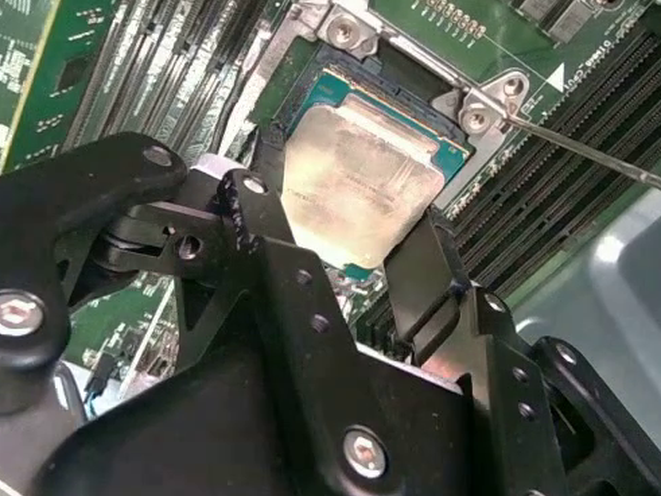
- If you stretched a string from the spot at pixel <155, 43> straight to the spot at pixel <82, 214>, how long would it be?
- 82 mm
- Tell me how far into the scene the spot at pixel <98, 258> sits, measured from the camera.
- 96 mm
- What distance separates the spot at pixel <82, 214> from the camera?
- 80 mm
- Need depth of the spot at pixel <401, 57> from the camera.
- 147 mm
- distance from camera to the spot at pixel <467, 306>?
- 120 mm
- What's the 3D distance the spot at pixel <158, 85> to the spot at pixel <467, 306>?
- 104 mm
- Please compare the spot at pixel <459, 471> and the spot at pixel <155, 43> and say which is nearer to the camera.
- the spot at pixel <459, 471>
